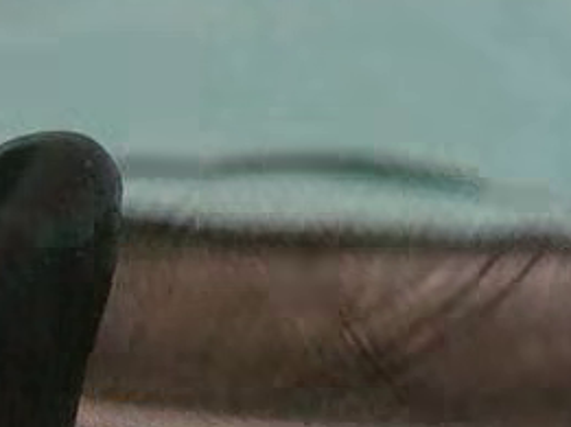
[request] Is the point at (561, 277) less than 200 millimetres away from where the picture was taken? Answer yes or no.
[reply] No
[request] From this vantage point, how far off is the point at (567, 29)?
[reply] Maybe 288 millimetres.
[request] How far off is the point at (449, 384) from whoever took this picture?
[reply] Roughly 253 millimetres from the viewpoint.
[request] i need the depth for the point at (313, 68)
[reply] 255 millimetres from the camera.
